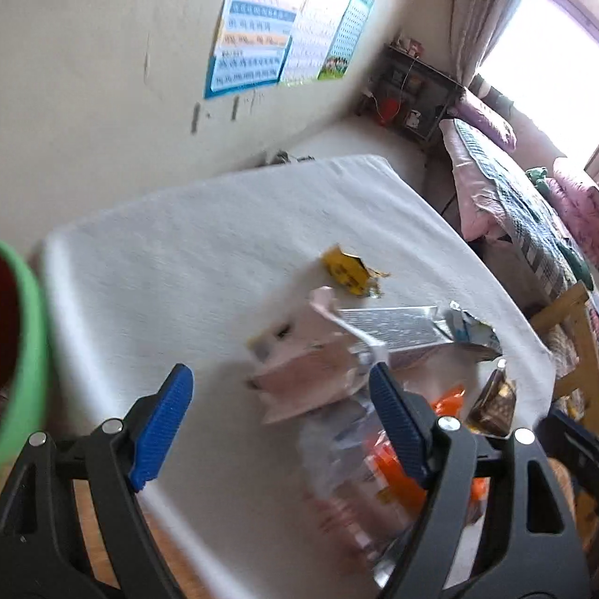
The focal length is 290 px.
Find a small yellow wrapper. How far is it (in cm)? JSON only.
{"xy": [347, 272], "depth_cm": 24.9}
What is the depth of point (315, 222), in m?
0.32
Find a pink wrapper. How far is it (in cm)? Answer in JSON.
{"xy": [307, 368], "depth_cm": 15.9}
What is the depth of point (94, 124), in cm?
36.0
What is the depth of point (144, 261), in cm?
22.8
